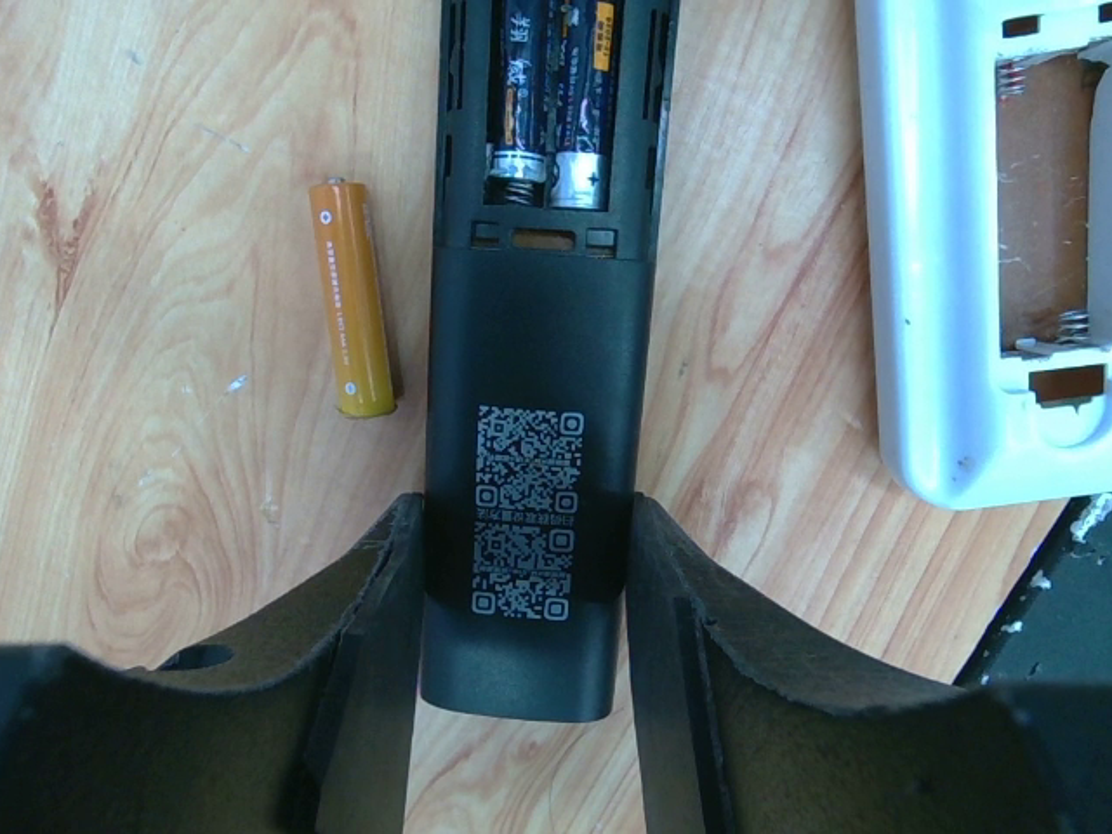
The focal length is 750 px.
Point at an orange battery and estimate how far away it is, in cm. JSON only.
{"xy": [336, 198], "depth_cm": 13.2}
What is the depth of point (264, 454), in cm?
15.3
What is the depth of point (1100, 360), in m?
0.120
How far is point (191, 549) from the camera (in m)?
0.159
